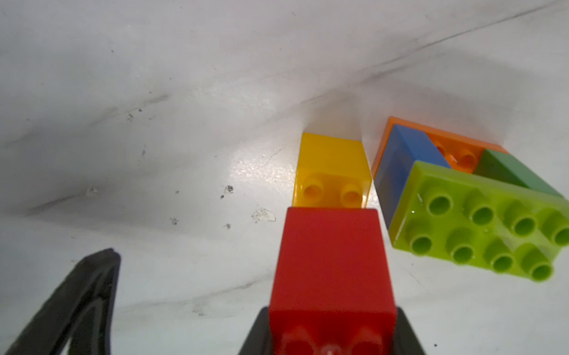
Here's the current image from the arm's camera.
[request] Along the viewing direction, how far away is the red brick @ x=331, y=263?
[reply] 8.5 cm.
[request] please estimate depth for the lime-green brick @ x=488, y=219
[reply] 10.2 cm.
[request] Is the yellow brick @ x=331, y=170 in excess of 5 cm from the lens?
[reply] Yes.
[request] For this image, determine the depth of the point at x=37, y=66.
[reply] 16.2 cm.
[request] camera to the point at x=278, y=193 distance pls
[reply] 17.8 cm.
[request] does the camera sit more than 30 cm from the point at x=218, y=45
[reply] No.
